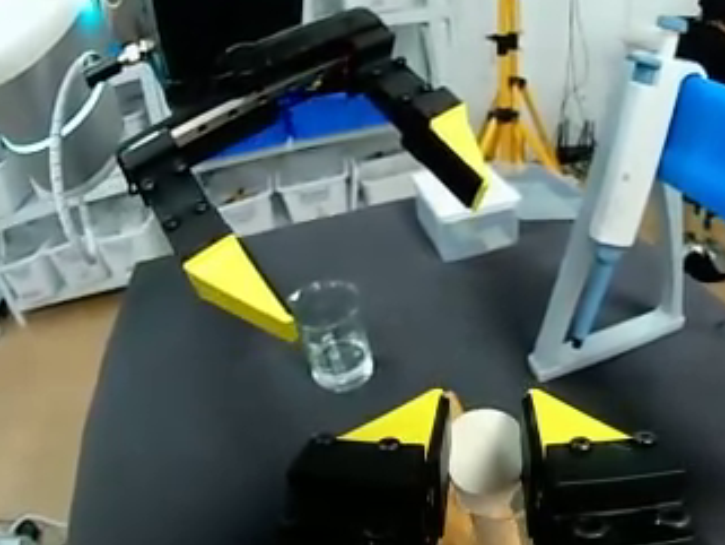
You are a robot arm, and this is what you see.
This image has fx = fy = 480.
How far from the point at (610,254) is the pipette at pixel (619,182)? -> Around 4.9 centimeters.
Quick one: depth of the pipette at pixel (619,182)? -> That's 24.3 centimeters.
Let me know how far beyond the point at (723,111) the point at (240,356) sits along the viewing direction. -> Roughly 30.7 centimeters farther from the camera.
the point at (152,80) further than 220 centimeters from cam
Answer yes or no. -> no
